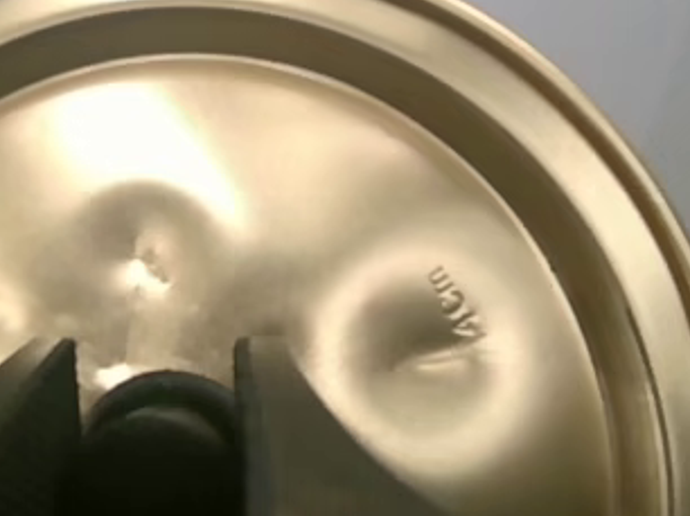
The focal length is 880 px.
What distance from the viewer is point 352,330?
144 millimetres

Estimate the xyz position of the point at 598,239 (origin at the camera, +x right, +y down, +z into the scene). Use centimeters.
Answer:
(3.8, -0.3, 13.9)

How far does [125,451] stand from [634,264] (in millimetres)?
79

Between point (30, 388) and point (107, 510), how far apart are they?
0.02 m

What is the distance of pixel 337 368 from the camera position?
143 mm

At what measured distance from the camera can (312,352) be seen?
14.3cm

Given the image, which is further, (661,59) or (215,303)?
(661,59)

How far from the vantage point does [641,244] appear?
0.14 meters

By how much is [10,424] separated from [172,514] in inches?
1.11

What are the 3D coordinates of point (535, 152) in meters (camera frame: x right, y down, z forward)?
(0.029, -0.017, 0.139)

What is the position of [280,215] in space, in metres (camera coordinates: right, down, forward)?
(-0.011, -0.007, 0.144)

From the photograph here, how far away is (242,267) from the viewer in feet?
0.47

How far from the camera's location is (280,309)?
14.3 cm

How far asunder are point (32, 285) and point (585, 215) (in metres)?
0.09

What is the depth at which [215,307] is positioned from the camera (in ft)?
0.47

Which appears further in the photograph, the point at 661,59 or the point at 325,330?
the point at 661,59

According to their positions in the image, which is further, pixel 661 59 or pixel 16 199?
pixel 661 59

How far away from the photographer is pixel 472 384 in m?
0.14

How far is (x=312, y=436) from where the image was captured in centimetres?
9.3
